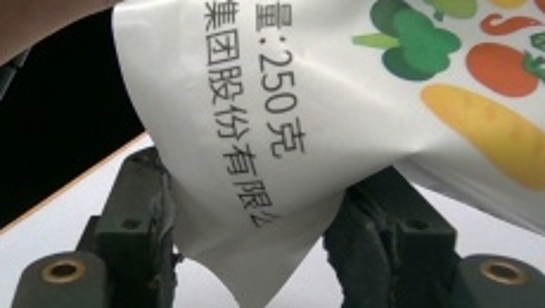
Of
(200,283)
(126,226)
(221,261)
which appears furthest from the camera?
(200,283)

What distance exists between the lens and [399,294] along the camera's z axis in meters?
0.080

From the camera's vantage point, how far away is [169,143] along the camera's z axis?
87 millimetres

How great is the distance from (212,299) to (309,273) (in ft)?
0.173

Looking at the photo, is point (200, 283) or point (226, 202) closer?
point (226, 202)

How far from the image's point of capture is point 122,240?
73 millimetres

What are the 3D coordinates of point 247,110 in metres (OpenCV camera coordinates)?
(-0.004, -0.007, 0.084)

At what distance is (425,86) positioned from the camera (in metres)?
0.083

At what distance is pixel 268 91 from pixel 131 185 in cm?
2.9

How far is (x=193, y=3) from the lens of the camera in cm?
8.5

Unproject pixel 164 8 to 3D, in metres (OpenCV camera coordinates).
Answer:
(-0.018, -0.025, 0.085)

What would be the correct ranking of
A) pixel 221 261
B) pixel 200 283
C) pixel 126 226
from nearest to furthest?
pixel 126 226
pixel 221 261
pixel 200 283

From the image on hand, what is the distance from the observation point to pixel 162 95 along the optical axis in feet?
0.277

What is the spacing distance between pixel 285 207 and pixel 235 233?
0.037 feet

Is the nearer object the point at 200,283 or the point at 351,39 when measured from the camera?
the point at 351,39

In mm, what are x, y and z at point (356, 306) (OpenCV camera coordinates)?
(14, 27, 92)

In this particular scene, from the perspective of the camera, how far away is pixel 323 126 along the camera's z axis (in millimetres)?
83

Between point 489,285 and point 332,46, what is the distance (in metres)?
0.042

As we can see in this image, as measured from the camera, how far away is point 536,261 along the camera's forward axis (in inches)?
9.56

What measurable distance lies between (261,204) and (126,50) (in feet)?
0.114

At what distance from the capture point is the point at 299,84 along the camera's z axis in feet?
0.272

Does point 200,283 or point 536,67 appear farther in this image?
point 200,283
